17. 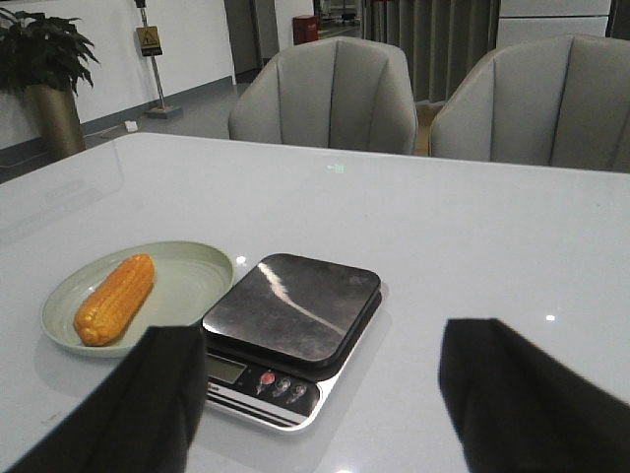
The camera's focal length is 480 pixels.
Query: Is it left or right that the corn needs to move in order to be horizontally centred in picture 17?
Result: right
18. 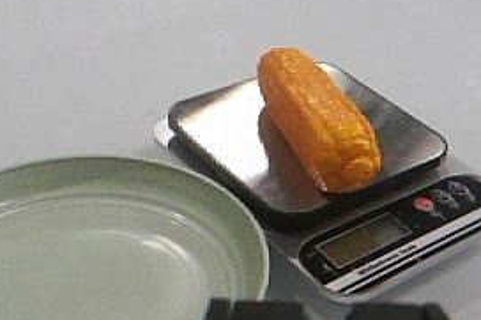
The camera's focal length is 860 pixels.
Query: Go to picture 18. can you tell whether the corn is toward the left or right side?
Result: right
